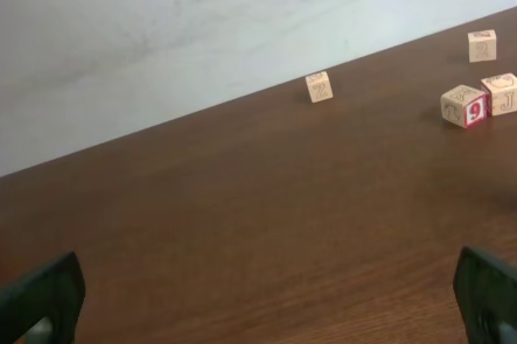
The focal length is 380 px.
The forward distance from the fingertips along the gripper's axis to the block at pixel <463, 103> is 0.27 meters.
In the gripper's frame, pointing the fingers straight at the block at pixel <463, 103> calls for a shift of 0.19 meters right and 0.06 meters down.
